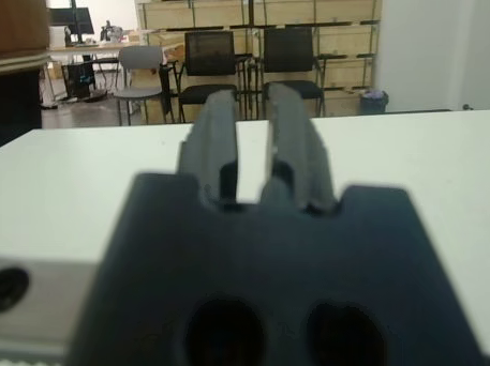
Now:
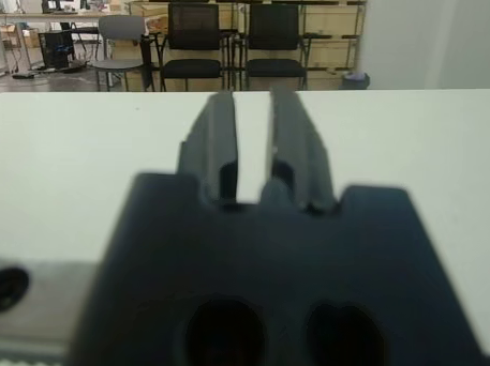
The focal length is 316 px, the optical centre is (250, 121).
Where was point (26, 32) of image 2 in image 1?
[49, 65]
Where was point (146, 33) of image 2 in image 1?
[164, 62]
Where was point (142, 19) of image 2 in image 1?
[159, 49]
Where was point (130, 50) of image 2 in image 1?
[148, 78]
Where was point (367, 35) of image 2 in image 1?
[382, 53]
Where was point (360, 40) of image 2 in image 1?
[376, 58]
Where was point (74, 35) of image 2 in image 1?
[95, 66]
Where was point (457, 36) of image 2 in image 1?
[475, 50]
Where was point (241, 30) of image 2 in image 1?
[256, 54]
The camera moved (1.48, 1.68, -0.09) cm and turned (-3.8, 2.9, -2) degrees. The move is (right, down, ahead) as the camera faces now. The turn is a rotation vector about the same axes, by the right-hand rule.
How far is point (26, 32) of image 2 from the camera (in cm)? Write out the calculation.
Match in image 1: (49, 65)
Lens distortion: small
Without the rotation = (49, 65) rotated by (3.8, -2.9, 2) degrees = (25, 33)
Shift in x = 25 - 26 = -1 px, too small to triangulate
Estimated depth ≈ 372.9 cm
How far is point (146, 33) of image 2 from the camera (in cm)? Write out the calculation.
Match in image 1: (164, 62)
Lens distortion: small
Without the rotation = (164, 62) rotated by (3.8, -2.9, 2) degrees = (148, 36)
Shift in y = 36 - 33 = 3 px, too small to triangulate
Estimated depth ≈ 226.7 cm
